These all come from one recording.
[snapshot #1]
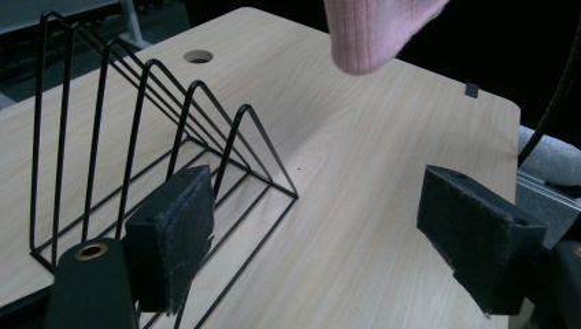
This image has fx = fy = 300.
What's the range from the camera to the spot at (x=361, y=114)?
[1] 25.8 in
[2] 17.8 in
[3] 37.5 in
2
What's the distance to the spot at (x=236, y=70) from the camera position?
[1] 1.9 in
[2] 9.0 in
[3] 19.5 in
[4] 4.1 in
3
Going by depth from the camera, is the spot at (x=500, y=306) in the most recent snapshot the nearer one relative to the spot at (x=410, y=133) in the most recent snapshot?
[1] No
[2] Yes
2
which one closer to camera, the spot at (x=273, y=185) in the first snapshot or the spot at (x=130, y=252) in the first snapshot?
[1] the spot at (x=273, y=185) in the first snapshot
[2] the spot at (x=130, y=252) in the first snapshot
2
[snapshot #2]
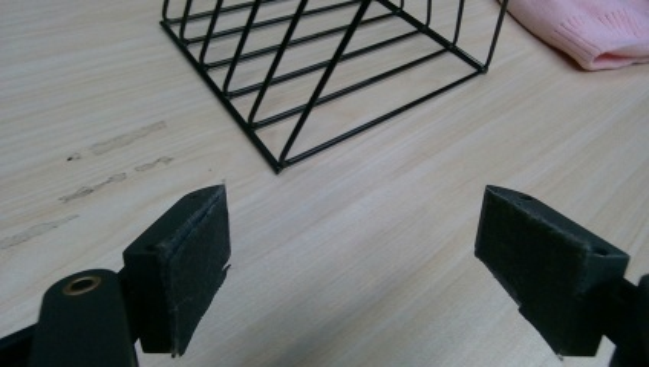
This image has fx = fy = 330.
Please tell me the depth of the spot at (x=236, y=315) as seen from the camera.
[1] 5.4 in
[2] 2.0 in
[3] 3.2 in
1
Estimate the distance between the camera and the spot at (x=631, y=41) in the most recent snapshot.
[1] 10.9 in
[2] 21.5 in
1
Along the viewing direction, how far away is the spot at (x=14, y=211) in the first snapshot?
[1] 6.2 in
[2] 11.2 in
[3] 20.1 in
2
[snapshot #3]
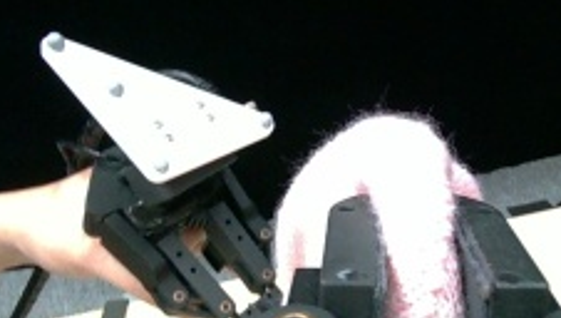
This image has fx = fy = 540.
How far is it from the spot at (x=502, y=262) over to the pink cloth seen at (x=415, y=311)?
0.6 in
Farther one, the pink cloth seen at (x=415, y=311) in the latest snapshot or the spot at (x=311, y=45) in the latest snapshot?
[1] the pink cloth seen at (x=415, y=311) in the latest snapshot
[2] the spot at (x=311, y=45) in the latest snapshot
2
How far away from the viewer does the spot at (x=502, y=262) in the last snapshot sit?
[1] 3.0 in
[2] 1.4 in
1
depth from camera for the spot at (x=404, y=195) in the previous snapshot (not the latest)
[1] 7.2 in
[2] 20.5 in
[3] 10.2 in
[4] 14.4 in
1
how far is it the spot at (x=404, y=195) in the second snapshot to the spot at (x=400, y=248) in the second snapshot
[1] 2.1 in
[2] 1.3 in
2
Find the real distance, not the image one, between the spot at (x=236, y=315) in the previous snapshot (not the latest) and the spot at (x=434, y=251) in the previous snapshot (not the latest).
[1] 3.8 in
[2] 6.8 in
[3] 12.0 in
1
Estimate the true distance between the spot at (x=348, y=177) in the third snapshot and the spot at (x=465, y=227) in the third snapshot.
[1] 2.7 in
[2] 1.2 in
2
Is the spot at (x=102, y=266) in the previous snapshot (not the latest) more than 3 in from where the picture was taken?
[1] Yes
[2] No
1
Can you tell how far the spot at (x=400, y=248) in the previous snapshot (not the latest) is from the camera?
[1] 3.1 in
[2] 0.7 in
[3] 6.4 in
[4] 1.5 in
3
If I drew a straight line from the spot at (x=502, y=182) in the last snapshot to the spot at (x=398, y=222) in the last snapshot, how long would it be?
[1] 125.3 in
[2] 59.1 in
2
